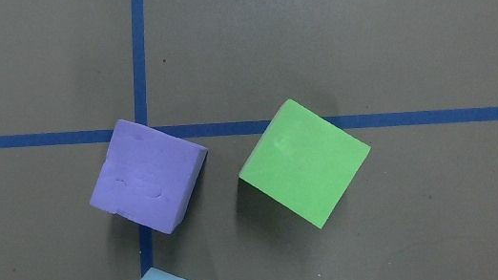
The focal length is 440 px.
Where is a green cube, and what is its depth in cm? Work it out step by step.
Position in the image: (304, 161)
Endpoints: (262, 136), (346, 188)
Apparent size = sqrt((346 - 262)^2 + (188 - 136)^2) = 99 px
Real size: about 6.1 cm
Distance from the camera = focal length * real size / apparent size = 440 * 6.1 / 99 = 27.1 cm
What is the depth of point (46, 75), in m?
0.362
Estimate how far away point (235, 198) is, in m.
0.341
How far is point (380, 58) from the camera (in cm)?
33.2
